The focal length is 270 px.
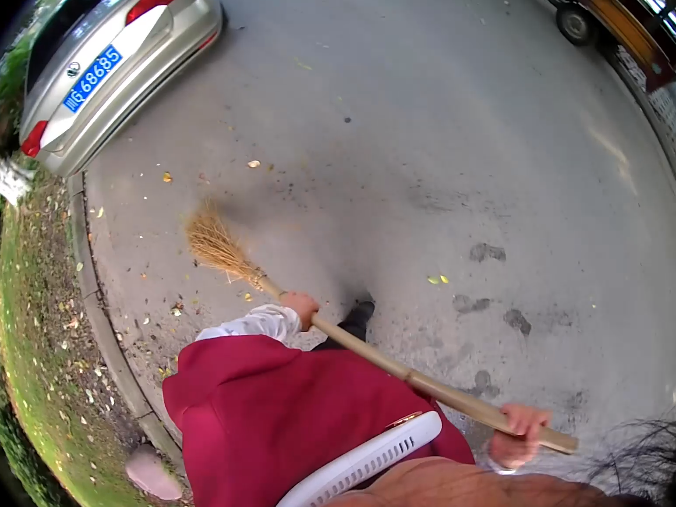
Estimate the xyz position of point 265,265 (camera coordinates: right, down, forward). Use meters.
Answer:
(-0.379, 0.063, 1.372)

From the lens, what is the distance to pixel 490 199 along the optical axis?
129.3 centimetres

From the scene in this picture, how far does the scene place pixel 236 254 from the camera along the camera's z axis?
38.75 inches

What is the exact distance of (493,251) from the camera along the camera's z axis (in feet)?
4.178

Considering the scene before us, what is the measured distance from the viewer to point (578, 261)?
1249 mm

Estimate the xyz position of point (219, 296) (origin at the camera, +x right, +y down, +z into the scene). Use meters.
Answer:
(-0.675, 0.240, 1.419)

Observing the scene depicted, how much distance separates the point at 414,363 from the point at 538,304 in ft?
2.632

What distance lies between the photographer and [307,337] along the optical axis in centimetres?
138.1

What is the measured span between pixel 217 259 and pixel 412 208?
96.2 cm

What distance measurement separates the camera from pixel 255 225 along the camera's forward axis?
4.611 feet

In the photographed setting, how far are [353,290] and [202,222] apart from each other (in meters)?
0.836

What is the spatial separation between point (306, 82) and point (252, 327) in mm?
1510

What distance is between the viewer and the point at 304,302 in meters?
0.617

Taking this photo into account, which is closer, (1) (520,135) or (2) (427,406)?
(2) (427,406)

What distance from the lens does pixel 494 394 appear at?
119.7cm

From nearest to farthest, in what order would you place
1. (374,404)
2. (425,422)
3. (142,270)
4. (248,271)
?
(425,422), (374,404), (248,271), (142,270)

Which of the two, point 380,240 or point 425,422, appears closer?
point 425,422

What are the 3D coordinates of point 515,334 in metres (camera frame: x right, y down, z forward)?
(0.970, 0.443, 1.200)

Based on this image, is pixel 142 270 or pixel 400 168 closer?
pixel 400 168

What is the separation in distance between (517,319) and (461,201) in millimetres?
728

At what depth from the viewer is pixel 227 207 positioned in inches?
56.12

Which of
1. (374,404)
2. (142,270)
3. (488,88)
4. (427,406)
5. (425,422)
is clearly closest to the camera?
(425,422)

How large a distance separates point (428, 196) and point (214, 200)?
119.8 centimetres
